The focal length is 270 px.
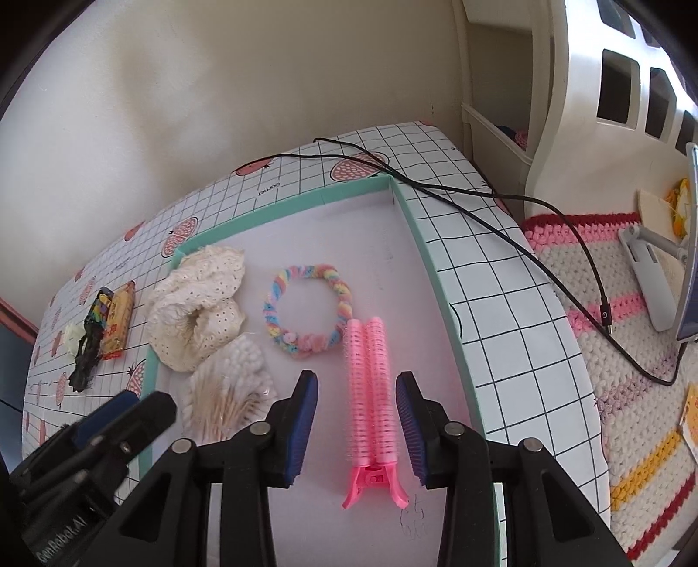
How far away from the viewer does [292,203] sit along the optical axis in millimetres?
227

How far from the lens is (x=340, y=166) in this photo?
29.2 cm

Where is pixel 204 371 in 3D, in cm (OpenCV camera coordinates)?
(-9.9, 4.2, 15.5)

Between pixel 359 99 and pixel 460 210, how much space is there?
0.973ft

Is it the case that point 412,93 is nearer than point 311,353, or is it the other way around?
point 311,353

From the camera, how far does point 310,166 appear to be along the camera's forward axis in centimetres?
30.9

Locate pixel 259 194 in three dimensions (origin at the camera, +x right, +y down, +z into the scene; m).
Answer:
(-0.119, -0.142, 0.301)

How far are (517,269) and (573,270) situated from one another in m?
0.060

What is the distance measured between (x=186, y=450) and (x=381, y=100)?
1.597 feet

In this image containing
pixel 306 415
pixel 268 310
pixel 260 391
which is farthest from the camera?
pixel 268 310

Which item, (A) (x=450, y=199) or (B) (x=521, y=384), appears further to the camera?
(A) (x=450, y=199)

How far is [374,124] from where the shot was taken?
383mm

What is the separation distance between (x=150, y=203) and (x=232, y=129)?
0.842 ft

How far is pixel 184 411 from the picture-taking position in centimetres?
14.9

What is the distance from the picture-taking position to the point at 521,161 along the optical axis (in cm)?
23.3

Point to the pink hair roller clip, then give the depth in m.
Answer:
[369,393], 0.135 m

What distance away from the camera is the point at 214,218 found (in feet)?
0.995

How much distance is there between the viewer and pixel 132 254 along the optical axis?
33.7 centimetres

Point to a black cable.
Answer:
(494, 230)
